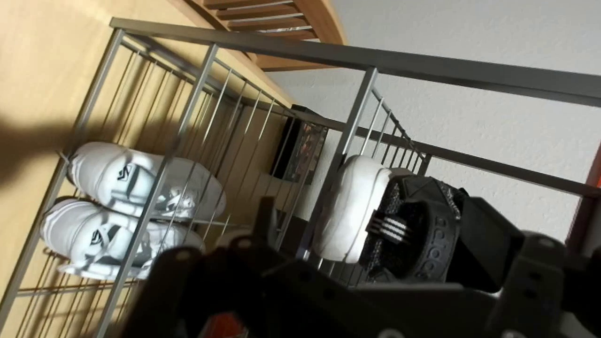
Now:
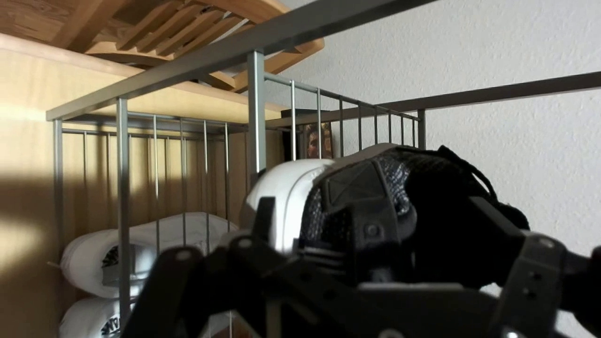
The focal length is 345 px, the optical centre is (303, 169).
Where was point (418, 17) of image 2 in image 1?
hidden
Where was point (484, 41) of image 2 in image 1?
[480, 119]
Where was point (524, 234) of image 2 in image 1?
on the gripper
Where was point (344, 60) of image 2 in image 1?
[359, 84]
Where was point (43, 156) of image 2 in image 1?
[92, 55]
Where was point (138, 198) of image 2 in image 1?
[151, 127]
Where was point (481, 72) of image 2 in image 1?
[467, 143]
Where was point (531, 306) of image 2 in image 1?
on the gripper
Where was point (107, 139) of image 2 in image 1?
[150, 65]
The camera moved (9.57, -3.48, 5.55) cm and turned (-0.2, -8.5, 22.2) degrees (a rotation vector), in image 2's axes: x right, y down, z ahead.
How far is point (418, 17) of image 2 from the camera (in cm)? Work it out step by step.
Match in image 1: hidden, so can't triangulate
Depth by eye ≈ 83.9 cm
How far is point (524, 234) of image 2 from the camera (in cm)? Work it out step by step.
Match in image 1: it moves with the camera, so can't triangulate
Depth by eye ≈ 12.5 cm
